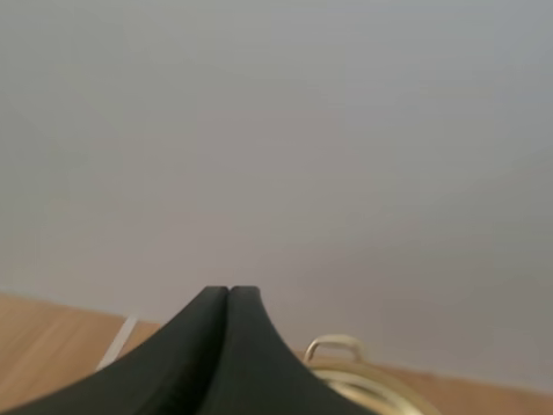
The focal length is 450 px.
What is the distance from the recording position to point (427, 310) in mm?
488

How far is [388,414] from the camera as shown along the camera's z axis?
35.1cm

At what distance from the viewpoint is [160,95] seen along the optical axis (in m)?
0.419

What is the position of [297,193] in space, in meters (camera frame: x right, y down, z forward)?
(0.021, -0.015, 0.447)

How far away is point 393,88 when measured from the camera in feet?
1.316

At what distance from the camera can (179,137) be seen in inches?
17.05

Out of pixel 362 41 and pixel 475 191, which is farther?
pixel 475 191

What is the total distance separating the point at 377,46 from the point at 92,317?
41.2 cm

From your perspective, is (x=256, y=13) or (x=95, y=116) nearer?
(x=256, y=13)

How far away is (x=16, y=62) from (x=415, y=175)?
39.2 cm

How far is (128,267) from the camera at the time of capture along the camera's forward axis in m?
0.493

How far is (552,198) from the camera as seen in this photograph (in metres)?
0.430

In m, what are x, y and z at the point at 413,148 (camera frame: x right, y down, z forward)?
(0.128, -0.055, 0.421)

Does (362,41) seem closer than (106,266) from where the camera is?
Yes

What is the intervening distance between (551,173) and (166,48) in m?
0.376

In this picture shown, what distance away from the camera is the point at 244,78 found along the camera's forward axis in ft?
1.336

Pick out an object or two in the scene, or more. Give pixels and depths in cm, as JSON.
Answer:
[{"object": "pot", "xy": [393, 407], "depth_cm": 35.5}]

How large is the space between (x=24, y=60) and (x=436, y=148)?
39.4 centimetres
